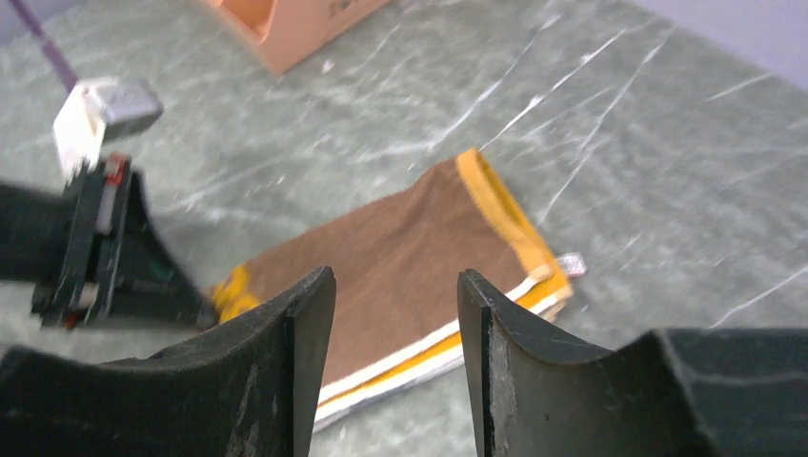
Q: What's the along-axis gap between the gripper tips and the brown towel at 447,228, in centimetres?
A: Roughly 10.9cm
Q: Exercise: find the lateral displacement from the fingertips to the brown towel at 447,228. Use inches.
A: Right: 1.2in
